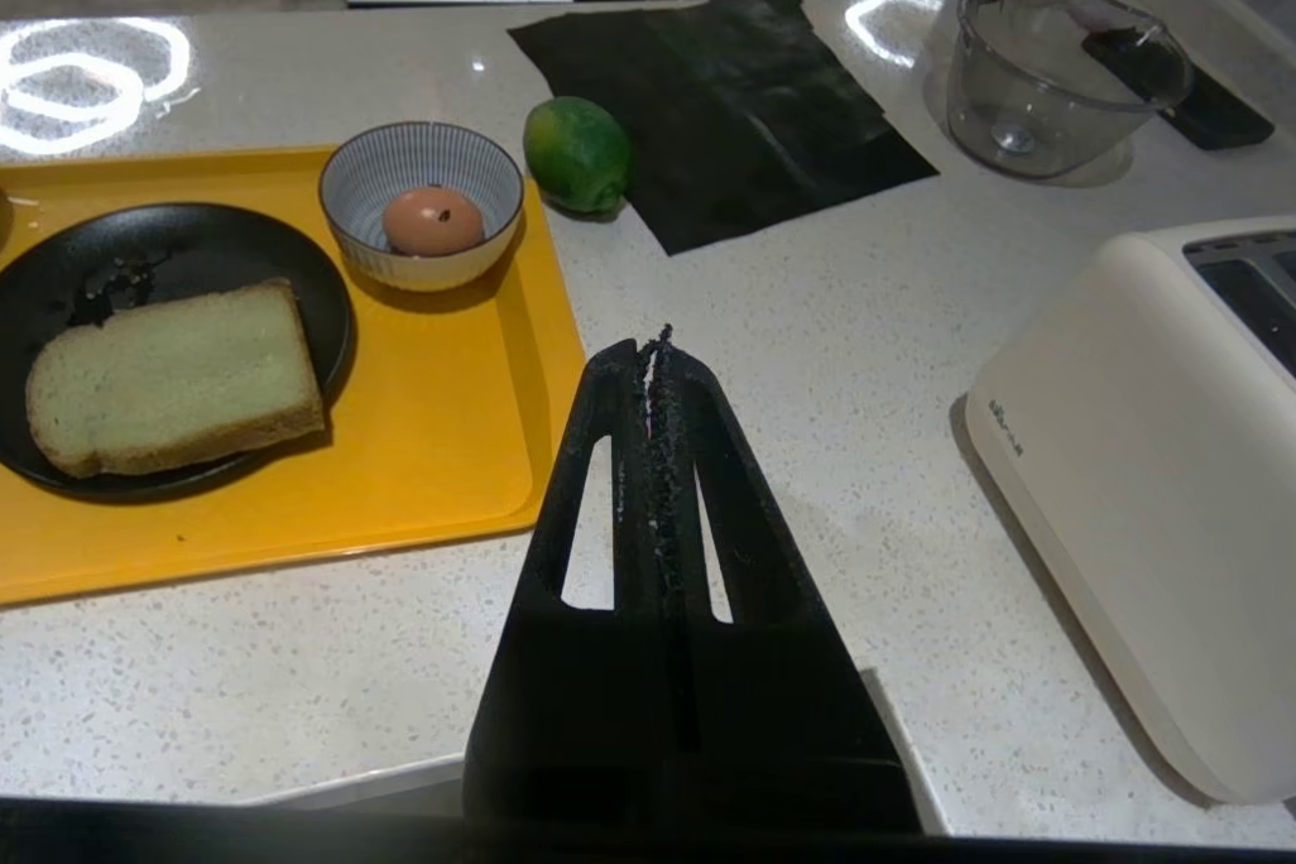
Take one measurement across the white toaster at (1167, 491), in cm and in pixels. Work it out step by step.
Actual size ≈ 23.7 cm
Edge pixels: (1167, 229), (1167, 762)
Size in the image = 762 - 229 = 533 px
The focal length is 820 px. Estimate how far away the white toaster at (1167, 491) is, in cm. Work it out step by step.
Distance from the camera = focal length · actual size / size in the image = 820 · 23.7 / 533 = 36.5 cm
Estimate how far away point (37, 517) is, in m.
0.39
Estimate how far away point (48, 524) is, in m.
0.39
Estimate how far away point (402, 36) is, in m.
0.66
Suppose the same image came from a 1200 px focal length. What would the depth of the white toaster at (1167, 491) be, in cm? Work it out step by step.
Distance from the camera = focal length · actual size / size in the image = 1200 · 23.7 / 533 = 53.4 cm
